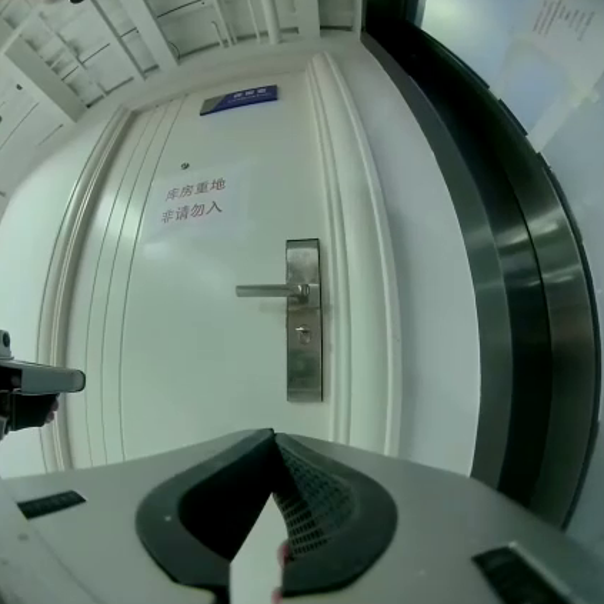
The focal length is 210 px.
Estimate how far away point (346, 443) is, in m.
0.357
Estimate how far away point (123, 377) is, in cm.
47.3
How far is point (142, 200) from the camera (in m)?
0.552
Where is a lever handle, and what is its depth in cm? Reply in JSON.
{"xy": [269, 290], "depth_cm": 38.3}
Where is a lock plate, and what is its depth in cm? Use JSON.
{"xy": [303, 320], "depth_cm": 42.8}
